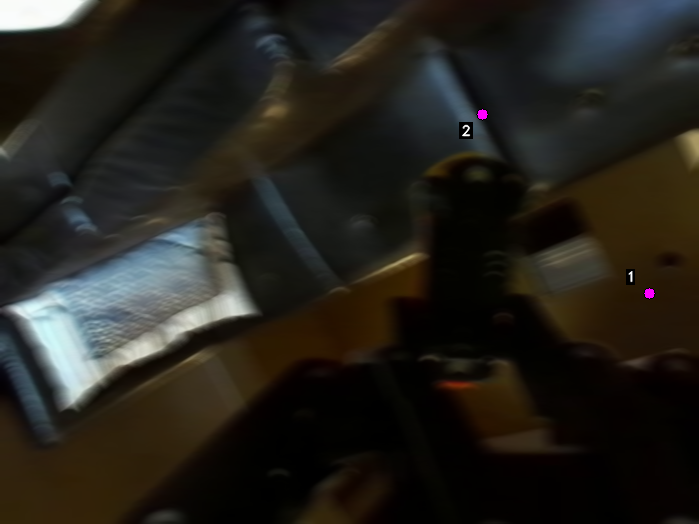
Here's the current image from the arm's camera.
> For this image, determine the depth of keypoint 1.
3.09 meters
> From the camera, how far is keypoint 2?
1.13 meters
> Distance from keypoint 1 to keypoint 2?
2.51 meters
